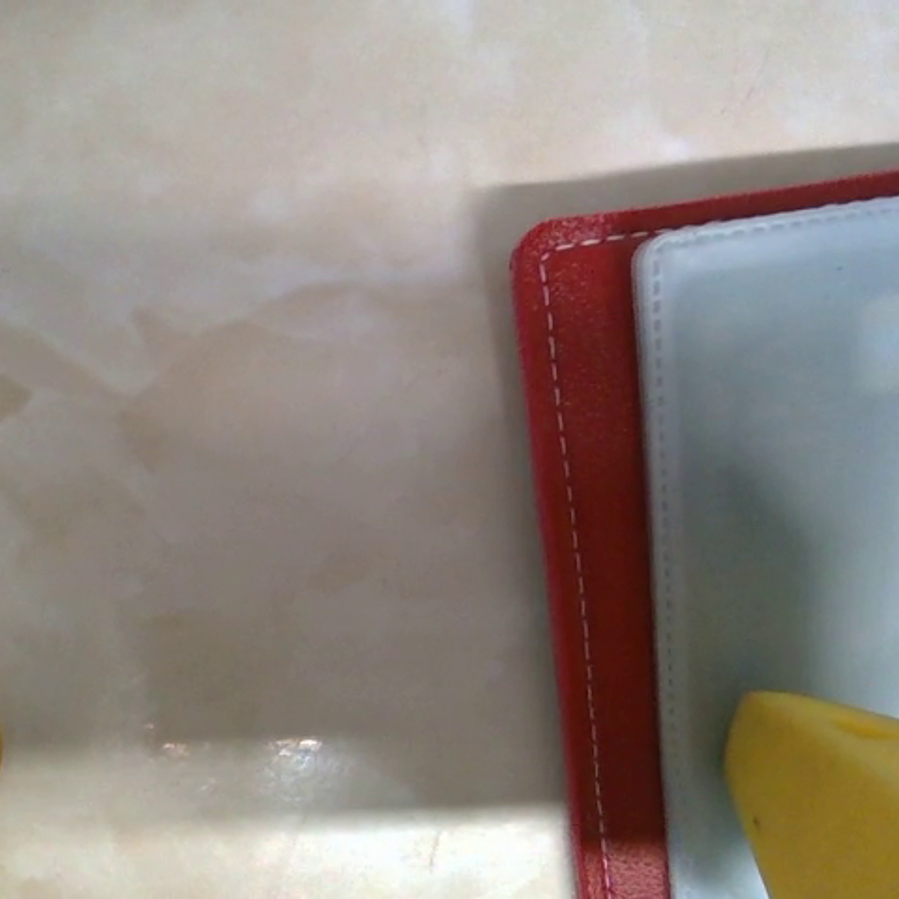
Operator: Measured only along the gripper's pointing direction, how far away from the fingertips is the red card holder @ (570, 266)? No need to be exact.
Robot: 2 centimetres
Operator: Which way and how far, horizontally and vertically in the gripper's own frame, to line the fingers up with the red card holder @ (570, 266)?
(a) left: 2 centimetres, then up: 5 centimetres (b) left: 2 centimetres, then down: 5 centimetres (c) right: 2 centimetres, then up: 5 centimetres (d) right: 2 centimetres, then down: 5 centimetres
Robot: (c) right: 2 centimetres, then up: 5 centimetres
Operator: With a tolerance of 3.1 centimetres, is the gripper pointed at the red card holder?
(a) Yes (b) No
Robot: (b) No
